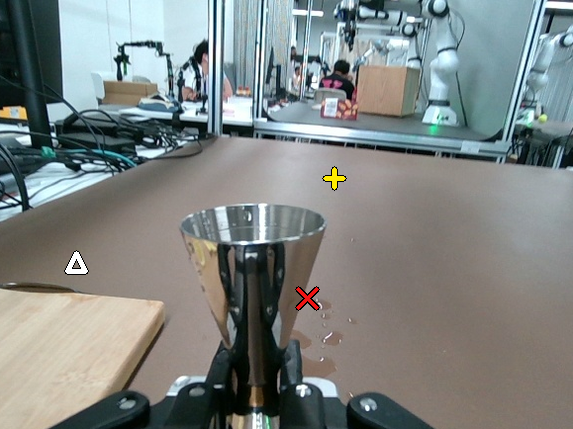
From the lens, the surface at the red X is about 37.9 centimetres away.
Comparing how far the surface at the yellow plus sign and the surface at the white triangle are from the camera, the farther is the surface at the yellow plus sign.
